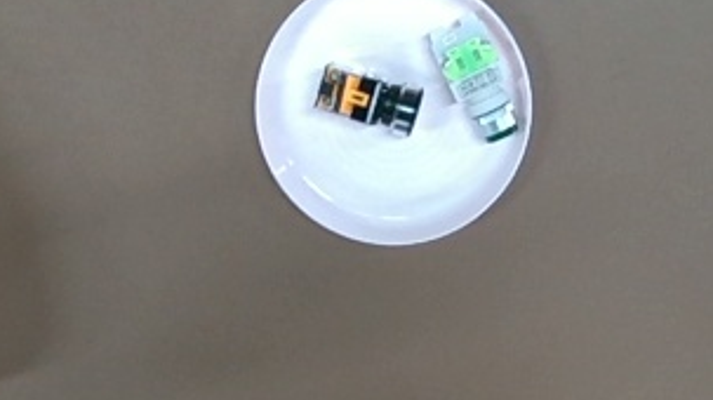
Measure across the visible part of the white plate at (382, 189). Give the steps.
Actual span ≈ 18.3 cm
Opposite edges: (257, 107), (530, 107)
Span in pixels = 530 - 257 = 273 px
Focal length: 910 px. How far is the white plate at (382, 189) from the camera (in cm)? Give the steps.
Distance from the camera = focal length × actual span / span in pixels = 910 × 18.3 / 273 = 61.0 cm
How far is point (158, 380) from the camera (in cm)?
69.1
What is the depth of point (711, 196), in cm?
62.3
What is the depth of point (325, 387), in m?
0.681
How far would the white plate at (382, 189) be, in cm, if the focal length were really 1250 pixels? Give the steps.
Distance from the camera = focal length × actual span / span in pixels = 1250 × 18.3 / 273 = 83.8 cm
